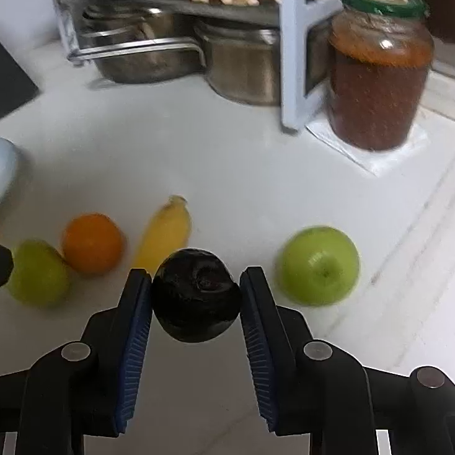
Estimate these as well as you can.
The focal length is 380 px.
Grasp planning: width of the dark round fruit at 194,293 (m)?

0.027 meters

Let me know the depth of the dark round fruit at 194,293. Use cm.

11.1 centimeters

